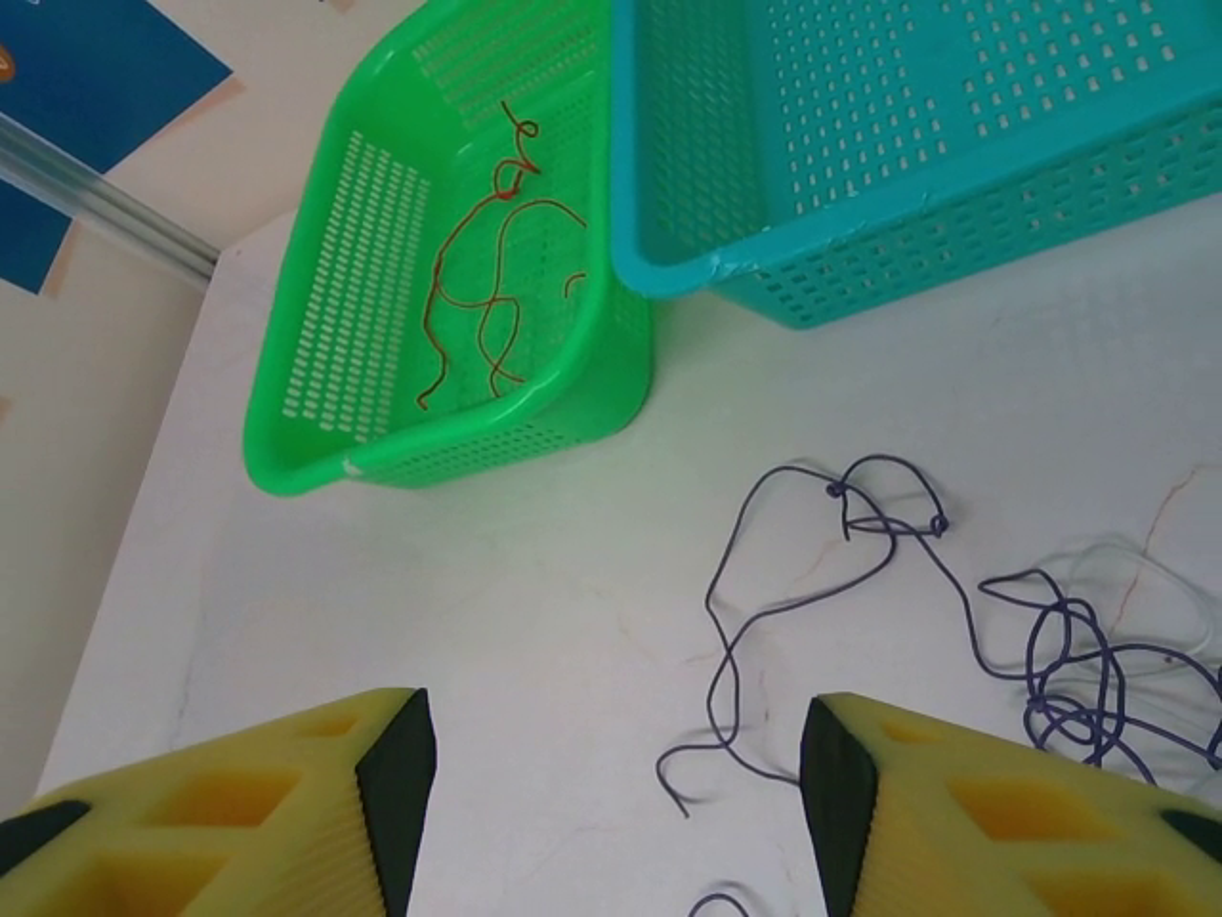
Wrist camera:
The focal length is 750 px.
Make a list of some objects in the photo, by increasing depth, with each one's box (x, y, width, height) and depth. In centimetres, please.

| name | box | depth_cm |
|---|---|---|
| white string | [989, 539, 233, 149] | 23.8 |
| dark blue string | [655, 453, 567, 365] | 25.7 |
| teal plastic basket | [613, 0, 609, 329] | 39.6 |
| green plastic basket | [244, 0, 407, 495] | 58.8 |

